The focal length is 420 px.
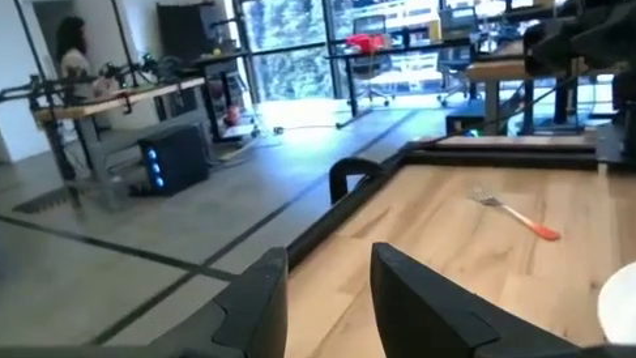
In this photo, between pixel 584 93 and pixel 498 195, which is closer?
pixel 498 195

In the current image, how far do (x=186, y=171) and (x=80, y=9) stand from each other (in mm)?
2168

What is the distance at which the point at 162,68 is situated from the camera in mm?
3907

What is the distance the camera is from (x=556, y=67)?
0.53m

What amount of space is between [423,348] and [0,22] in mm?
6207

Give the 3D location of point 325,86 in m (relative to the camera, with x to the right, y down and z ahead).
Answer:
(0.084, -1.114, 5.189)

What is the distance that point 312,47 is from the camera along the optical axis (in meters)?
5.07

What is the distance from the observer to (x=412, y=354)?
3.13 inches

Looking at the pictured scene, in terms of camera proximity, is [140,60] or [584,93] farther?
[140,60]

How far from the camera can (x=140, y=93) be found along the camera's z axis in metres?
3.28

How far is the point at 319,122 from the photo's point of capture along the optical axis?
511.5 cm

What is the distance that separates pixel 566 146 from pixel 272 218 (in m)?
2.18

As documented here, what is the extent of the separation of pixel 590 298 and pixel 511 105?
2.55 meters

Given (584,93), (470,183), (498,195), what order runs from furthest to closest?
1. (584,93)
2. (470,183)
3. (498,195)

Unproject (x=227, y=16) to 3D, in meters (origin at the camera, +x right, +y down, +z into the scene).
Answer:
(-1.018, -1.823, 4.724)

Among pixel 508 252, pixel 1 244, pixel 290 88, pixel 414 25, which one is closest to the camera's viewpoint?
pixel 508 252

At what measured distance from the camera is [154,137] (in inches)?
131.51

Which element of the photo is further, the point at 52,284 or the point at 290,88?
the point at 290,88

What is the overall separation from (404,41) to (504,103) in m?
2.14

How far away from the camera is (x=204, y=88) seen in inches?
165.75

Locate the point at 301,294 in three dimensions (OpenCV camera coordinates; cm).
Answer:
(-1.9, 12.8, 46.4)

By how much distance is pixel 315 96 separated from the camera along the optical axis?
526.0 centimetres

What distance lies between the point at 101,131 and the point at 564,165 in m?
3.70
